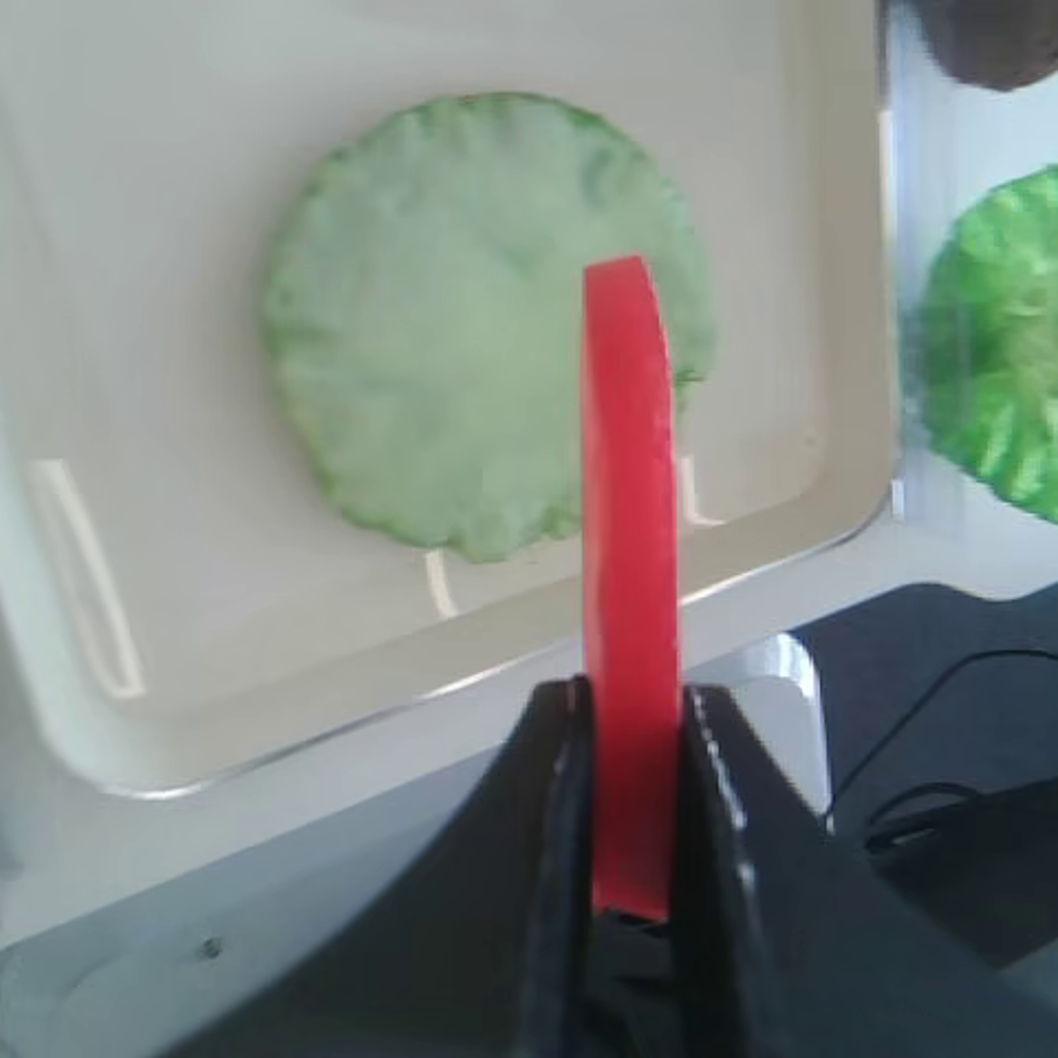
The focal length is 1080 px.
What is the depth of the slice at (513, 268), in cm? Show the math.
True size ≈ 12.0 cm
Edge pixels: (326, 494), (625, 135)
Apparent size = √((625 - 326)² + (494 - 135)²) = 467 px
Distance = focal length · true size / apparent size = 1080 · 12.0 / 467 = 27.8 cm
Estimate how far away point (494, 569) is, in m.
0.313
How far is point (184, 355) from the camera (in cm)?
26.4
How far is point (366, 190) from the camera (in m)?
0.255
